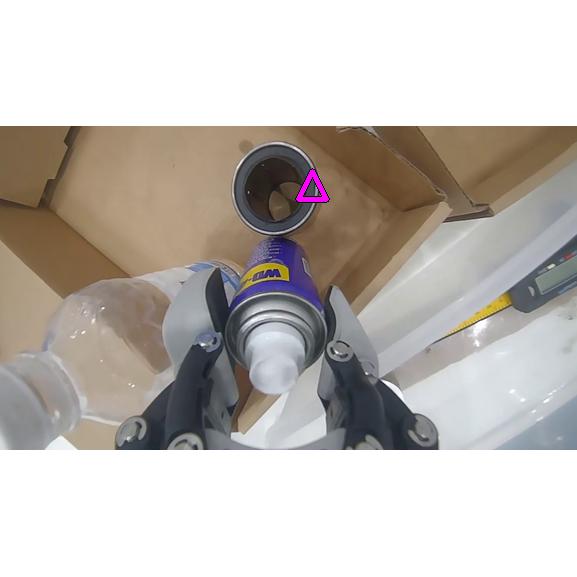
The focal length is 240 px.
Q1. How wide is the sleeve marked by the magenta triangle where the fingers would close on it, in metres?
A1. 0.051 m

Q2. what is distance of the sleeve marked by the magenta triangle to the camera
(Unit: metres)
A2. 0.133 m

